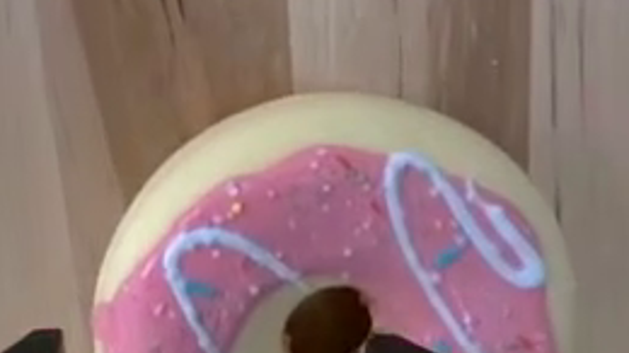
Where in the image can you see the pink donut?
[339,342]

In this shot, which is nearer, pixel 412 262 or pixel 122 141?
pixel 412 262

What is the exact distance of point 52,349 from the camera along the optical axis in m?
0.093

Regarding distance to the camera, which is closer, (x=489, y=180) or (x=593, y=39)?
(x=489, y=180)

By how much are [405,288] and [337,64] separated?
0.157 feet

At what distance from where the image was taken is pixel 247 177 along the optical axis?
0.124 m

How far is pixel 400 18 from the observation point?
0.158 metres

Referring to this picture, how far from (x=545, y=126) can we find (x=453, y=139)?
0.129ft

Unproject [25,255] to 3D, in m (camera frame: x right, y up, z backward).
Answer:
(-0.059, -0.016, -0.153)

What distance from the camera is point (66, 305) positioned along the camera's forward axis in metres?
0.157

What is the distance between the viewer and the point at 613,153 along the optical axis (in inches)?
6.77

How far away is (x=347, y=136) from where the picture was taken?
0.128 meters

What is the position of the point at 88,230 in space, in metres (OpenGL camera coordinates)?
(-0.046, -0.011, -0.155)

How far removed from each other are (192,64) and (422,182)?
0.051m

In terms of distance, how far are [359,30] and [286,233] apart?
5.0 cm

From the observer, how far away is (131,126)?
0.152 meters

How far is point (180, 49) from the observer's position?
0.494 ft
